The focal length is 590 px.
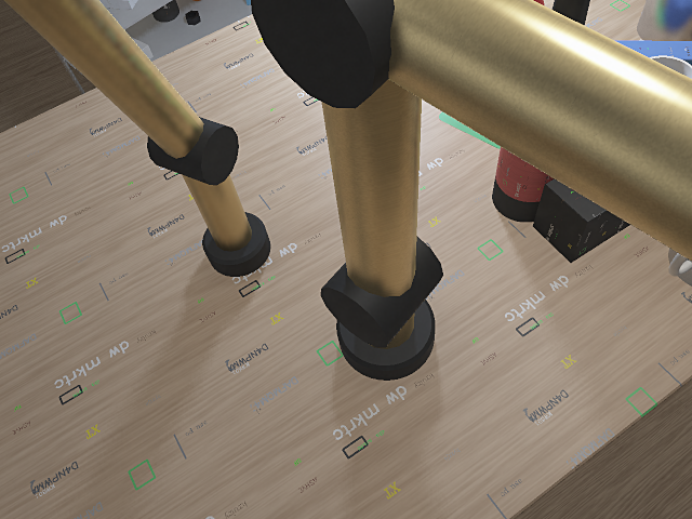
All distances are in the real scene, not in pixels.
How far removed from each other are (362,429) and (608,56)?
1.491 feet

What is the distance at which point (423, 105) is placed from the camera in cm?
84.6

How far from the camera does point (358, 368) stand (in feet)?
2.046

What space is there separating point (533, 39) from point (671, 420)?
1174 mm

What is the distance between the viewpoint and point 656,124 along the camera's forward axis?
22.6cm

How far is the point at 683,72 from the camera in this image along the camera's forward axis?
0.704m

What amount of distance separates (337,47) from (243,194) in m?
0.527

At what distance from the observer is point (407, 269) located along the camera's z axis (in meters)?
0.498

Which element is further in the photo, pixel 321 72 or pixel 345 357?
pixel 345 357

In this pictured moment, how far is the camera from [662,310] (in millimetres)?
644

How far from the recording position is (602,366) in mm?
617

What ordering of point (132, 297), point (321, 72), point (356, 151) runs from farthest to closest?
1. point (132, 297)
2. point (356, 151)
3. point (321, 72)

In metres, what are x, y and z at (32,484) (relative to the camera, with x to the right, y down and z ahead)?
(-0.319, 0.230, 0.607)

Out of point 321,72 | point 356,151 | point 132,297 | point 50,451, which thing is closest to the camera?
point 321,72

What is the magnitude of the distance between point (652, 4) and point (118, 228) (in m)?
0.795

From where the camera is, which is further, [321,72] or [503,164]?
[503,164]

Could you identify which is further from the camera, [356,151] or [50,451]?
[50,451]

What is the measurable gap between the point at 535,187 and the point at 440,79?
17.09 inches

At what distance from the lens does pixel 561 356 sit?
2.057 ft

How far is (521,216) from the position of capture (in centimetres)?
71.4

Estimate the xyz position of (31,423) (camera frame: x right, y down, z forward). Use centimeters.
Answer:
(-33.9, 17.7, 64.3)

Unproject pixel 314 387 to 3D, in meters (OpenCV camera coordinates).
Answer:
(-0.034, 0.137, 0.634)

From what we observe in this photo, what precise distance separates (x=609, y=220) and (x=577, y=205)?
0.048 metres
